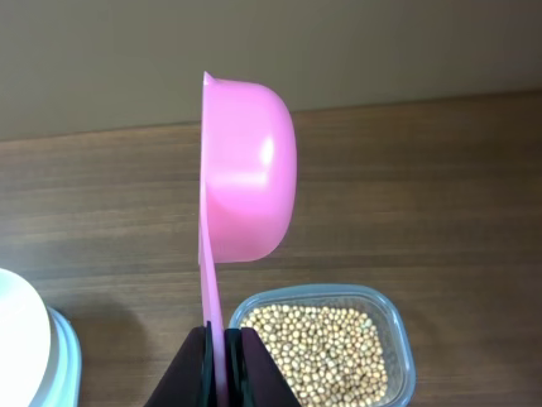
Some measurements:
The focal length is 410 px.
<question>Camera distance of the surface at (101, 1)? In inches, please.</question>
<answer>16.5in</answer>
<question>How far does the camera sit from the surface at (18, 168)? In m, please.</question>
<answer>0.551m</answer>
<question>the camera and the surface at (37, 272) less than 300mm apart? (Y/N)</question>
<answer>N</answer>
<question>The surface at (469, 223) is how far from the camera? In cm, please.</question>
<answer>52.6cm</answer>
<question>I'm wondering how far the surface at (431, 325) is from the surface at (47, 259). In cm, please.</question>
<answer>45.3cm</answer>
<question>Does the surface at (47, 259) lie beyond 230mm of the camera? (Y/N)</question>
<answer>Y</answer>
